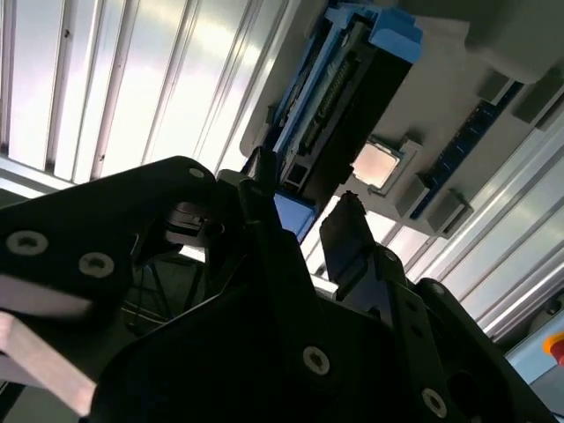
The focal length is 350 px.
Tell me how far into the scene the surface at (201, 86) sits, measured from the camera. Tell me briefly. Estimated at 10.9 inches.
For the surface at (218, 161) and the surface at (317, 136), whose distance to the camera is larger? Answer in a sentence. The surface at (218, 161) is further away.
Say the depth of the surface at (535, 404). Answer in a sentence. It's about 3.2 inches away.
